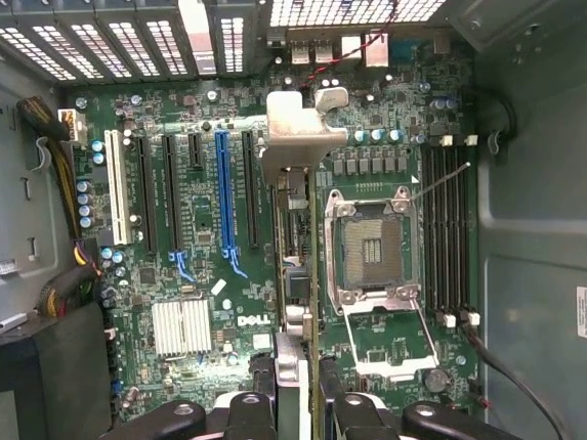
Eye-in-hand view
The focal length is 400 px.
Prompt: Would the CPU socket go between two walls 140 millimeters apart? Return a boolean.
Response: True

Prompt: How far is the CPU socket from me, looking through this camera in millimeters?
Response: 327 millimeters.

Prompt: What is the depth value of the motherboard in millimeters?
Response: 321 millimeters.

